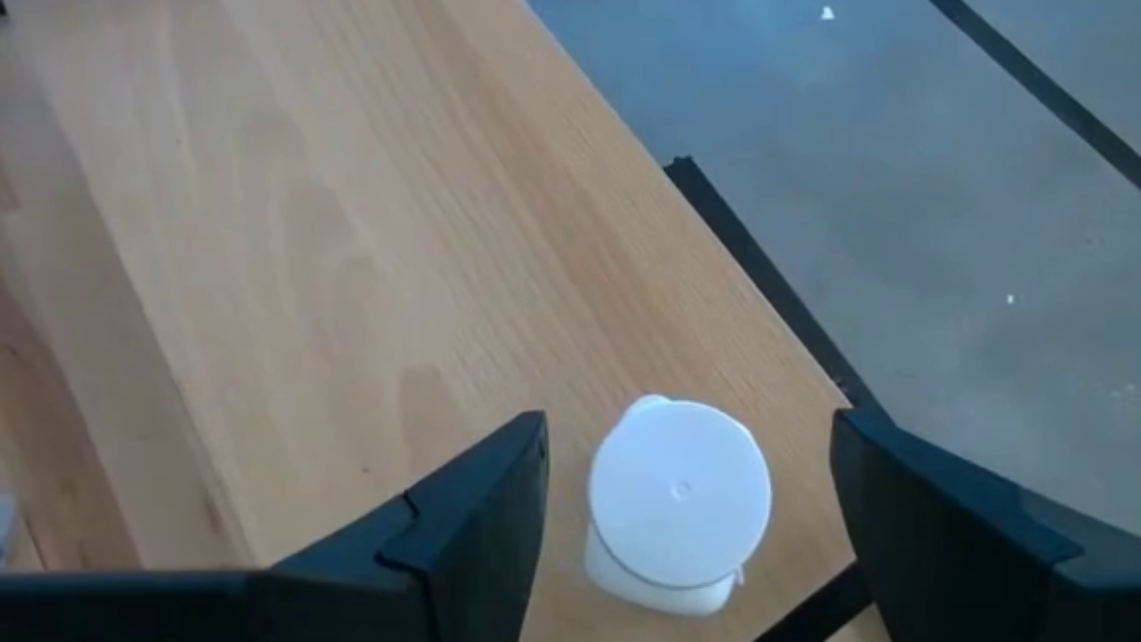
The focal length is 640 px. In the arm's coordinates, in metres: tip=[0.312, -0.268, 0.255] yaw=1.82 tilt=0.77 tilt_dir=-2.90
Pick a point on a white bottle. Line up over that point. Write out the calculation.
White bottle: pixel (680, 482)
Going straight down, the gripper lands at: (686, 467)
Error right in the picture ≈ -0.001 m
Error up in the picture ≈ -0.003 m
Picture right, in the arm's axes = (cos(yaw), sin(yaw)) = (cos(1.82), sin(1.82)) = (-0.247, 0.969)
Picture up, in the arm's axes = (-sin(yaw), cos(yaw)) = (-0.969, -0.247)
Move = error right * picture right + error up * picture up = -0.001 * (-0.247, 0.969) + (-0.003) * (-0.969, -0.247) = (0.003, 0.000) m
New position = tip + move = (0.312, -0.268) + (0.003, 0.000) = (0.315, -0.268) m
Length of the move = sqrt(0.003^2 + 0.000^2) = 0.003 m
Already lined up (within 0.02 m)? 0.003 < 0.02, so yes
